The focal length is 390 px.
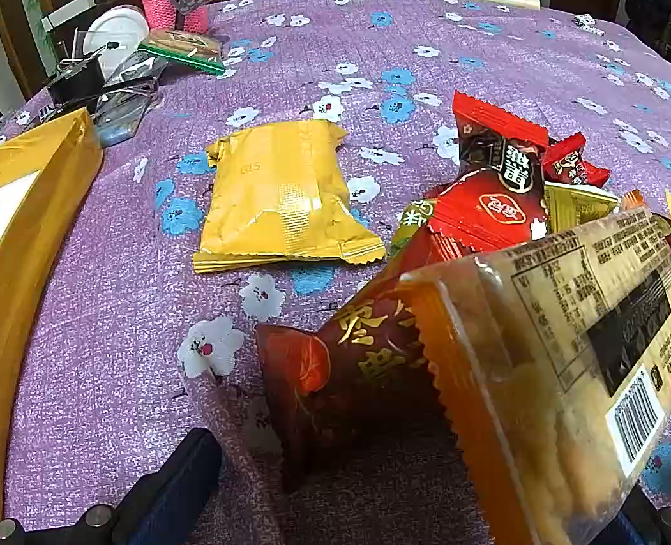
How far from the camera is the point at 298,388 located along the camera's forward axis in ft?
0.305

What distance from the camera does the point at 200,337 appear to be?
130 millimetres

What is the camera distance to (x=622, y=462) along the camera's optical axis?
2.16 inches

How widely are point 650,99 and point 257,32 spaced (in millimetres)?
413

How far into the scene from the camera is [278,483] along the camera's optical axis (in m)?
0.099

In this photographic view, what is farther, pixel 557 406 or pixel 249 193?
pixel 249 193

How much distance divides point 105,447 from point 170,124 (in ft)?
0.726

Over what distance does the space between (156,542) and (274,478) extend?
43 mm

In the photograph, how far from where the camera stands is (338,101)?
0.726 ft

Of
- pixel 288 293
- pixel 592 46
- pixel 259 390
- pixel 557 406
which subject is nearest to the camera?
pixel 557 406

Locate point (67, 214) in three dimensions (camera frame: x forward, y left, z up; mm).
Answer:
(191, 159, 39)

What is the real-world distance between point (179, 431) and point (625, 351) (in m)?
0.130

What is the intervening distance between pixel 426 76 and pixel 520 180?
20.1 centimetres

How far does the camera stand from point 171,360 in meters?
0.132

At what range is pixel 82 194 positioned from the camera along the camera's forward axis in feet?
0.685

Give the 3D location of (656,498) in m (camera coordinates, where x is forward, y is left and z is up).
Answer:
(0.076, -0.100, -0.069)

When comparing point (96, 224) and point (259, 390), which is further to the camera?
point (96, 224)

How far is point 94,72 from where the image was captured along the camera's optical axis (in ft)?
0.939

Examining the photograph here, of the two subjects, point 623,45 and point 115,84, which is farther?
point 623,45

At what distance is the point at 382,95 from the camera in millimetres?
222

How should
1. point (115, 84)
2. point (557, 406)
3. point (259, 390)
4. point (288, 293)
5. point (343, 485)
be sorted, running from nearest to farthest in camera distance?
point (557, 406)
point (343, 485)
point (259, 390)
point (288, 293)
point (115, 84)

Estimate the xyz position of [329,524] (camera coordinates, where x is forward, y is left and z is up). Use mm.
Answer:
(90, 3, -67)

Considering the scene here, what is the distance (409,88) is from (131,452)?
26.2cm
